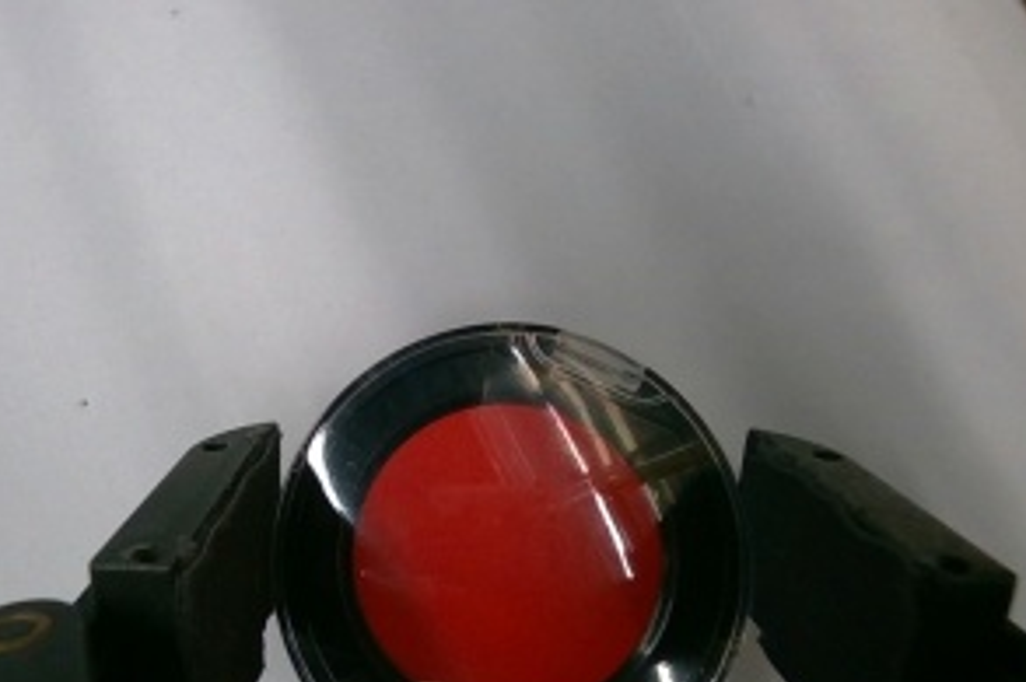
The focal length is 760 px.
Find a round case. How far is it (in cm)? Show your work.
Position in the image: (509, 561)
Edge pixels: (278, 566), (744, 566)
Span in the image = 744 - 278 = 466 px
Physical span ≈ 5.1 cm
Depth = focal length × physical span / span in the image = 760 × 5.1 / 466 = 8.3 cm
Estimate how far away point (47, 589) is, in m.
0.122
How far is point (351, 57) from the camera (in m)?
0.138
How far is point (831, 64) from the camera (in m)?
0.137
